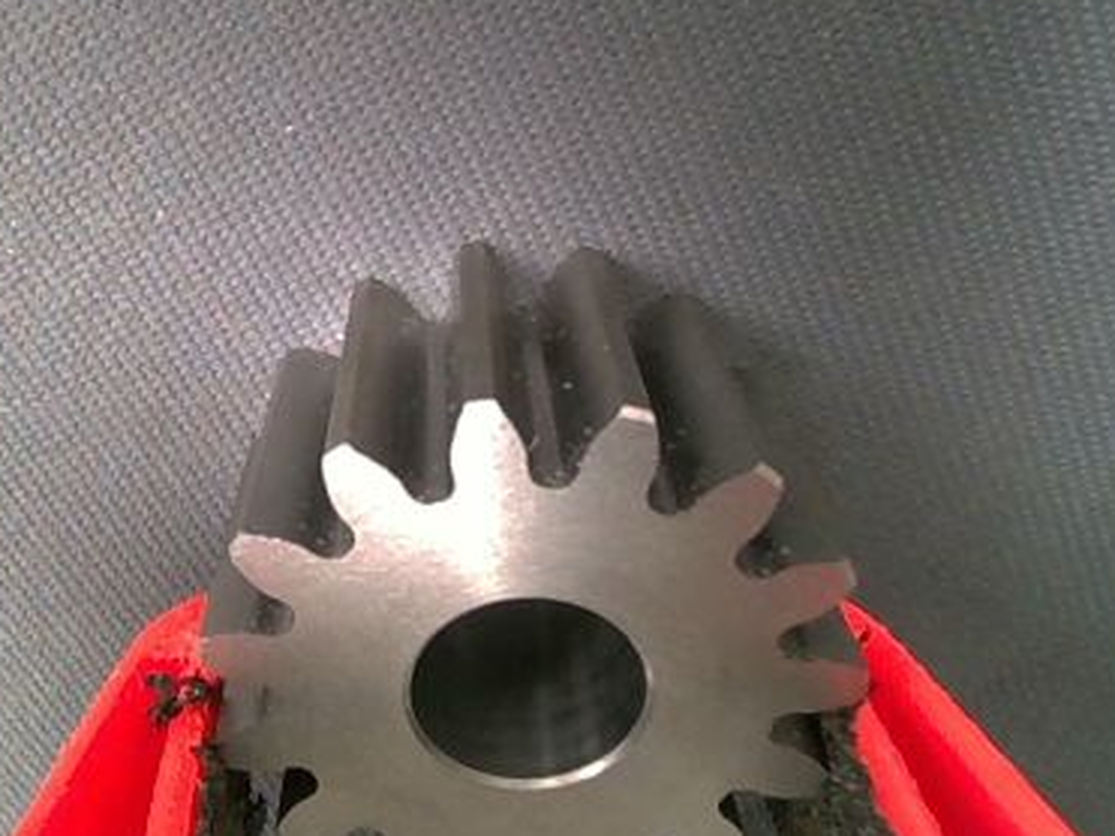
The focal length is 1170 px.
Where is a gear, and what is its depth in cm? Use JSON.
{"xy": [590, 654], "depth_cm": 8.3}
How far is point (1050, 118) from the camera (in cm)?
8.0
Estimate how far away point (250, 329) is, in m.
0.09
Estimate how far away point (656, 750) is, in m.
0.07
